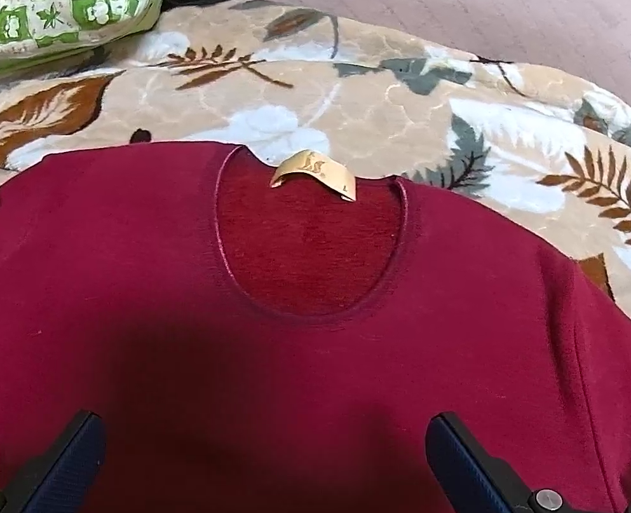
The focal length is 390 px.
Question: Say the depth of the tan label at (314, 173).
Answer: 19.6 centimeters

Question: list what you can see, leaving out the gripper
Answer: A dark red top, a leaf-patterned blanket, a green and white patterned item and a pinkish surface at the back.

Question: The leaf-patterned blanket at (370, 108) — depth?
Answer: 26.5 centimeters

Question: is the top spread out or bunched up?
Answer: It's spread out mostly flat, with a few creases near the sleeve on the right.

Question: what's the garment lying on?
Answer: a patterned blanket

Question: How far does the dark red long-sleeved sweater at (142, 338) lie from the point of view of this shot?
Answer: 14.8 centimeters

